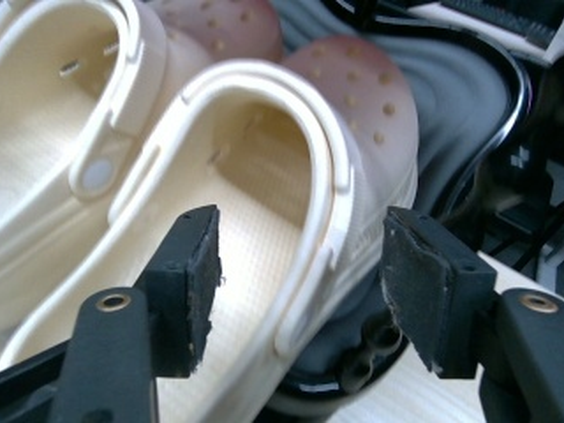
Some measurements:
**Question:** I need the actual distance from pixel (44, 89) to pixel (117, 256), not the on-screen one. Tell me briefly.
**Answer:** Pixel (44, 89) and pixel (117, 256) sit about 12.1 cm from each other.

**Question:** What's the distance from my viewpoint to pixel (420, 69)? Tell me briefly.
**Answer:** The distance between the lens and pixel (420, 69) is 30.3 cm.

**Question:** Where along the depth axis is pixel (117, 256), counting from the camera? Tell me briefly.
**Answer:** In this image, the depth of pixel (117, 256) is roughly 15.3 cm.

